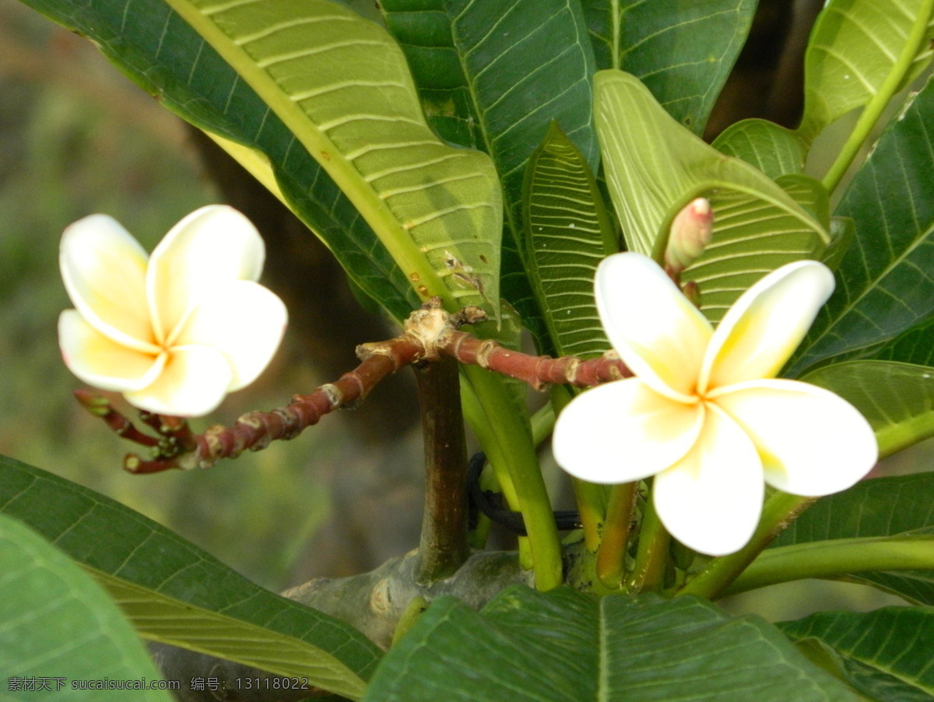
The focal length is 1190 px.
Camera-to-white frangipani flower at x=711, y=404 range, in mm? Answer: 226
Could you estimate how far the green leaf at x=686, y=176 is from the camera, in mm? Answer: 245
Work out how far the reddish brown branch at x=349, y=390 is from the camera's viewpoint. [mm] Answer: 260
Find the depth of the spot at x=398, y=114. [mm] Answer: 286
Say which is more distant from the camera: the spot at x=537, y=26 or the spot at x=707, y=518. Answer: spot at x=537, y=26
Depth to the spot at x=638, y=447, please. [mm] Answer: 218
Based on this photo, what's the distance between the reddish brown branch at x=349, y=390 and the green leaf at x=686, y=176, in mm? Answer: 85
